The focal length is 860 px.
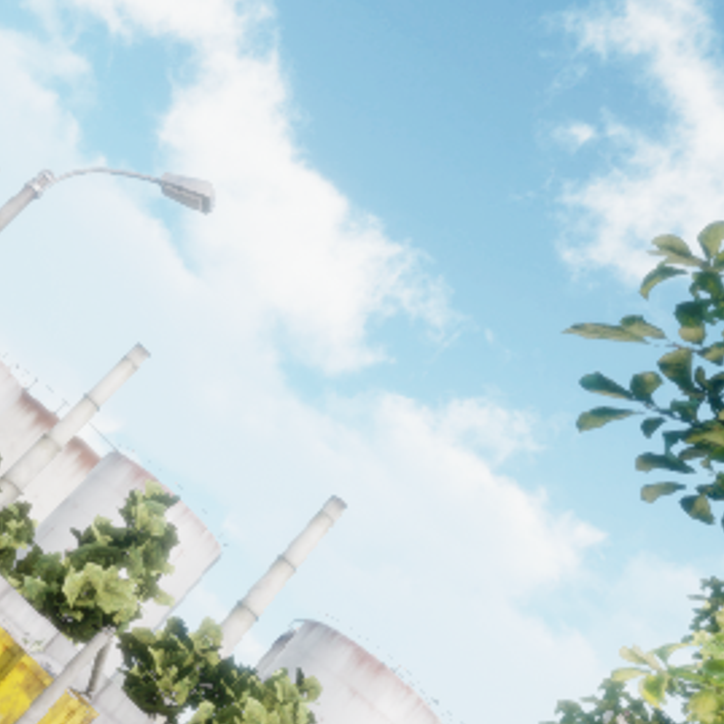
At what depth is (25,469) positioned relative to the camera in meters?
65.0

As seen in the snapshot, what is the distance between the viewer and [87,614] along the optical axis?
34252 millimetres

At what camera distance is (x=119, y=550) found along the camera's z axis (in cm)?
3525

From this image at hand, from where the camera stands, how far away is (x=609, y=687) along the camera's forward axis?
1126 centimetres

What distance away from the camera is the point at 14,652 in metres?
25.2

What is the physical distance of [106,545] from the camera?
36.1 meters

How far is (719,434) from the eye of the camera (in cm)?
257

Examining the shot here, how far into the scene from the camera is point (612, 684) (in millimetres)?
11241

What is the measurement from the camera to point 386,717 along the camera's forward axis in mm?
60970
